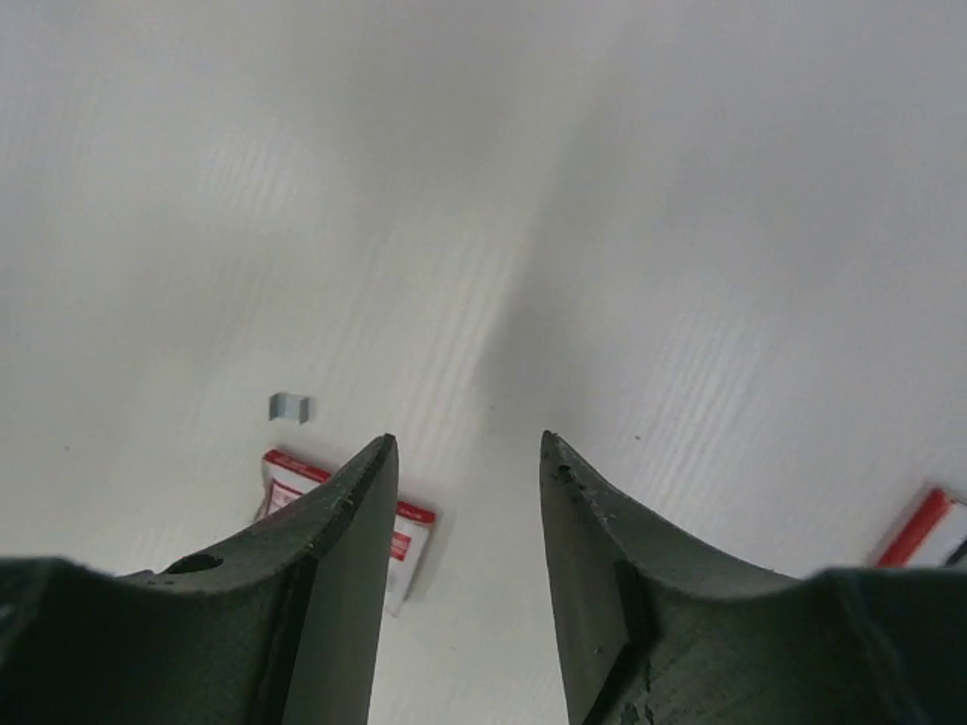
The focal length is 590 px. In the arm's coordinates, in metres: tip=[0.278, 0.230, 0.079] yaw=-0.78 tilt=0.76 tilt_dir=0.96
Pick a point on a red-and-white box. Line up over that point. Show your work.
Red-and-white box: at (931, 539)
Spot straight below the gripper: (498, 402)
Error right in the picture ≈ 0.142 m
Error up in the picture ≈ -0.038 m
Picture right, in the arm's axes = (cos(yaw), sin(yaw)) = (cos(-0.78), sin(-0.78)) = (0.711, -0.703)
Picture up, in the arm's axes = (-sin(yaw), cos(yaw)) = (0.703, 0.711)
Move = error right · picture right + error up · picture up = 0.142 · (0.711, -0.703) + (-0.038) · (0.703, 0.711) = (0.074, -0.127) m
Target = tip + move = (0.278, 0.230) + (0.074, -0.127) = (0.352, 0.103) m
Length of the move = √(0.074² + (-0.127)²) = 0.147 m
Lined up before the move (within 0.02 m)? 0.147 ≥ 0.02, so no
